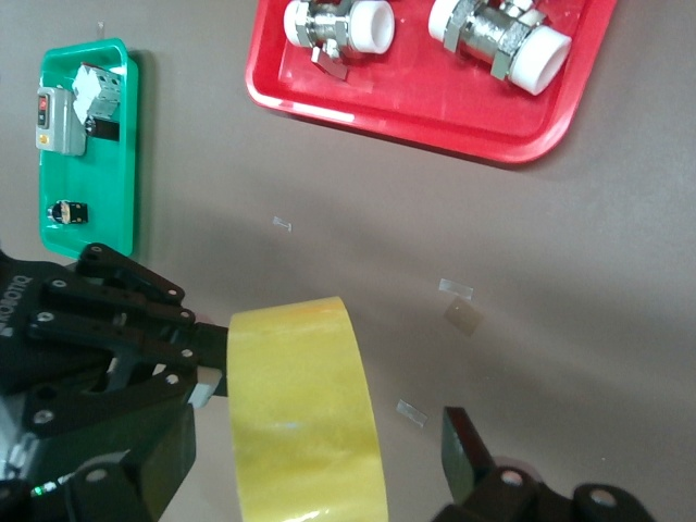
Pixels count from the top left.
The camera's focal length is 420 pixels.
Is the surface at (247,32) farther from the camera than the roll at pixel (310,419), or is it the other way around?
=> The surface at (247,32) is more distant.
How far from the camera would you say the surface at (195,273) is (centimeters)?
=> The camera is 57.0 centimeters from the surface at (195,273).
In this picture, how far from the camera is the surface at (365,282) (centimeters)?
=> The camera is 42.5 centimeters from the surface at (365,282).
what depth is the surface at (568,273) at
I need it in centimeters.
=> It's about 32.6 centimeters away.
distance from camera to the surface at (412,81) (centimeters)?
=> It's roughly 38.2 centimeters from the lens.
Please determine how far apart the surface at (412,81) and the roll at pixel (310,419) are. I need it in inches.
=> Approximately 12.7 inches.
